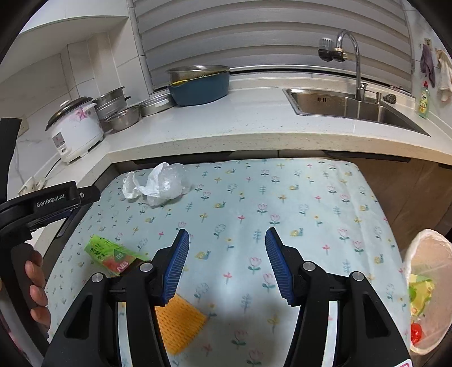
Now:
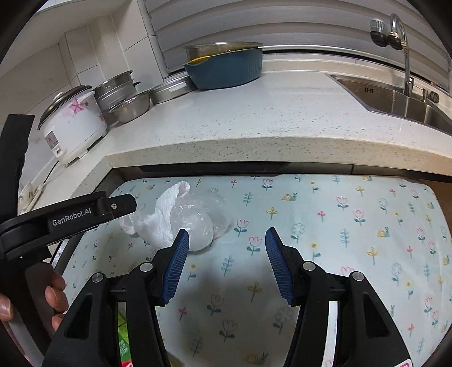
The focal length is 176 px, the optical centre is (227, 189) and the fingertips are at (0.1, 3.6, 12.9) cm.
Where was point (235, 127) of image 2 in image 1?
[205, 131]
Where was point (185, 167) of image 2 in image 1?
[167, 159]
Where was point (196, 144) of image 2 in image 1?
[174, 142]
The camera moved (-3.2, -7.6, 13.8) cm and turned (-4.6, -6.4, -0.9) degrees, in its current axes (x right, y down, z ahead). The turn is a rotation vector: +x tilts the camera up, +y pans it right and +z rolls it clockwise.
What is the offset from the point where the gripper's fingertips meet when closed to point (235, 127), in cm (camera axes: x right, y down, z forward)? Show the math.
Match in image 1: (205, 131)
Lens distortion: too large to triangulate
Estimated depth ≈ 24.9 cm
Right of the camera ≈ 1.2 cm
Down from the camera ≈ -9.2 cm
From the fingertips = (right, down, depth) - fingertips = (1.2, -9.2, 24.9) - (0.1, 3.6, 12.9) = (1.1, -12.8, 12.0) cm
Would closing now pinch that exact spot? no
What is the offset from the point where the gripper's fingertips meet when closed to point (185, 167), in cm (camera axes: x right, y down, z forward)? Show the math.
Match in image 1: (167, 159)
Lens distortion: too large to triangulate
Estimated depth ≈ 30.0 cm
Right of the camera ≈ -7.2 cm
Down from the camera ≈ -4.0 cm
From the fingertips = (right, down, depth) - fingertips = (-7.2, -4.0, 30.0) - (0.1, 3.6, 12.9) = (-7.3, -7.6, 17.1) cm
Would closing now pinch that exact spot? no
